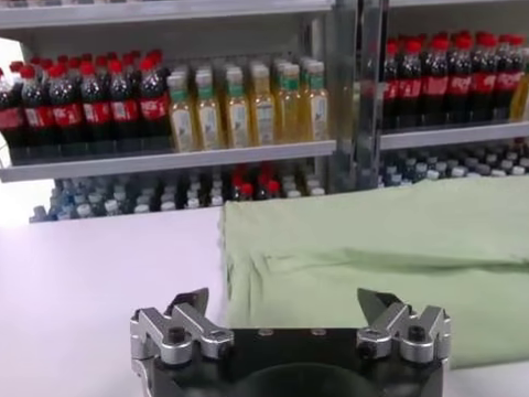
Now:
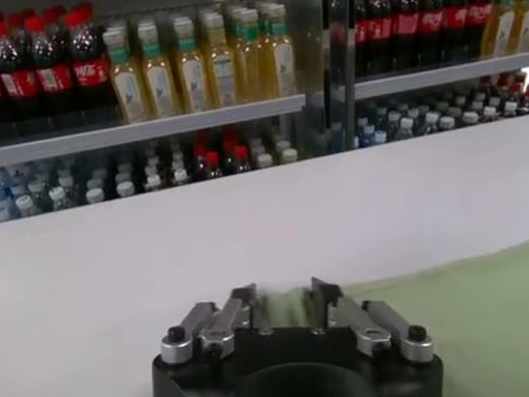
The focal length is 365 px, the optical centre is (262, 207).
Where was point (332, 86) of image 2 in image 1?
[360, 135]
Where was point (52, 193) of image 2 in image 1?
[107, 204]
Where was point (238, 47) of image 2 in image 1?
[280, 96]
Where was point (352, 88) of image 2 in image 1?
[378, 138]
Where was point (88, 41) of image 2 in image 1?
[155, 82]
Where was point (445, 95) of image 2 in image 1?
[477, 152]
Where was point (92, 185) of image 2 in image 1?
[140, 201]
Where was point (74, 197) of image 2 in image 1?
[124, 210]
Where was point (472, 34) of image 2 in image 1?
[500, 99]
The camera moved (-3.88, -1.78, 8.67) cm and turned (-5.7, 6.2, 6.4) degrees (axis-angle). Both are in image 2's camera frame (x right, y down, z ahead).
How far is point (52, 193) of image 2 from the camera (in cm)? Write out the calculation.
Match in image 1: (107, 204)
Lens distortion: small
Without the rotation = (107, 204) rotated by (5.7, -6.2, -6.4) degrees = (56, 187)
Shift in y = 187 - 193 = -6 px, too small to triangulate
Estimated depth ~ 87.0 cm
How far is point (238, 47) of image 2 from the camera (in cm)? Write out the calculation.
Match in image 1: (280, 96)
Lens distortion: small
Without the rotation = (280, 96) rotated by (5.7, -6.2, -6.4) degrees = (225, 56)
Shift in x = 225 - 238 = -13 px
Pixels from centre = 225 - 262 = -37 px
Depth = (focal length * move right - pixels from centre * move ahead) / shift = (365 * (-3.88) - (-37) * 8.67) / (-13) = (-1416.2 - (-320.79)) / (-13) = -1095.41 / (-13) = 84.3 cm
